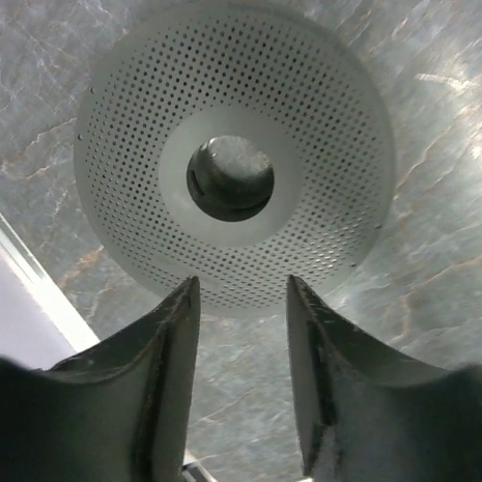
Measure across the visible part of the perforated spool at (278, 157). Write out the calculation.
Real span ~ 19.3 cm
Endpoints: (75, 157), (393, 157)
Span in pixels = 393 - 75 = 318 px
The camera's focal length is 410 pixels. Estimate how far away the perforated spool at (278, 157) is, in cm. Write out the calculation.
Distance = focal length * real span / span in pixels = 410 * 19.3 / 318 = 24.9 cm
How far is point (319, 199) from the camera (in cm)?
24.8
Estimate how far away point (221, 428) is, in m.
0.425
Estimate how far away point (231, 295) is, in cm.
28.2
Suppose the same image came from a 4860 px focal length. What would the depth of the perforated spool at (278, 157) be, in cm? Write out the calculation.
Distance = focal length * real span / span in pixels = 4860 * 19.3 / 318 = 295.0 cm
